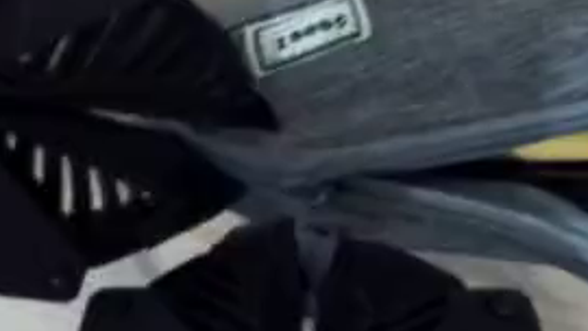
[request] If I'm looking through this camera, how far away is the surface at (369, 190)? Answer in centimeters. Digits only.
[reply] 21.9
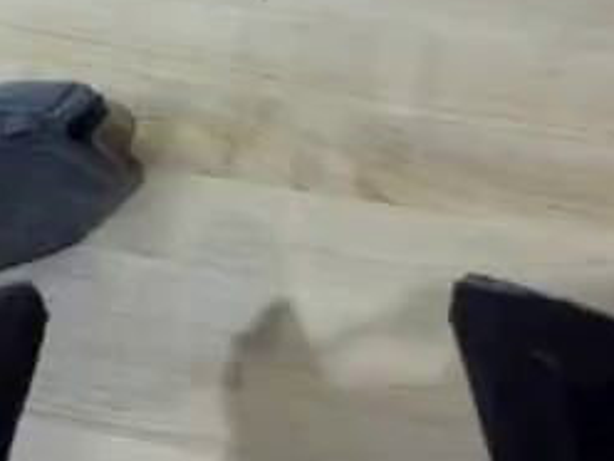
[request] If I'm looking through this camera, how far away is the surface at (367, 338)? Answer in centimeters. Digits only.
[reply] 45.0
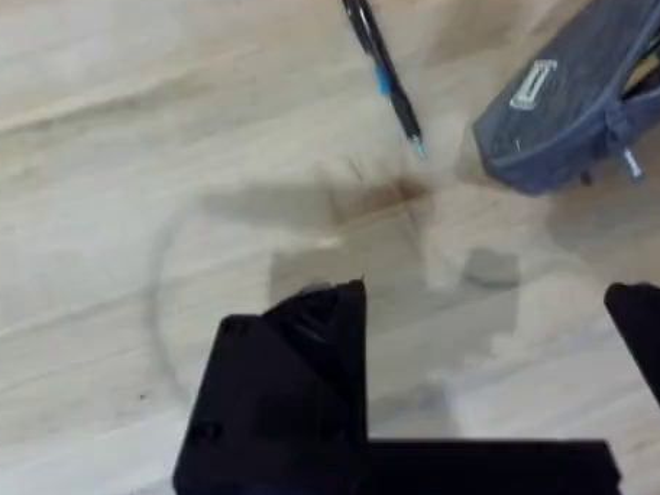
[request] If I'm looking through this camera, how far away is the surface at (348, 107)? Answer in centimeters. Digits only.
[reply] 40.4
